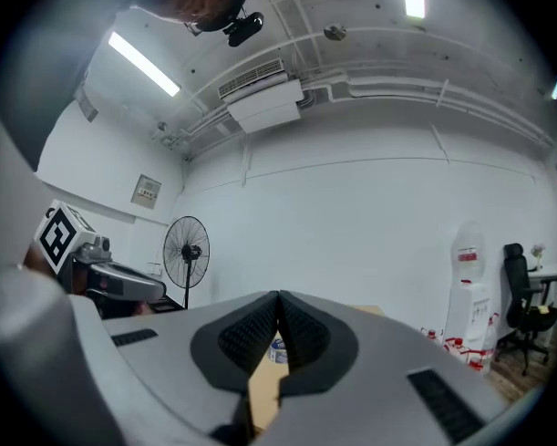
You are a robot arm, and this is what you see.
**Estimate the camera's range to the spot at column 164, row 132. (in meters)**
1.895 meters

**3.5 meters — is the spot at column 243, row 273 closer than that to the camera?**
yep

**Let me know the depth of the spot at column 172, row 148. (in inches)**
90.2 inches

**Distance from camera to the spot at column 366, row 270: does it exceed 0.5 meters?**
yep

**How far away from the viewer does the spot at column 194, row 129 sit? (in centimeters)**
198.4 centimeters

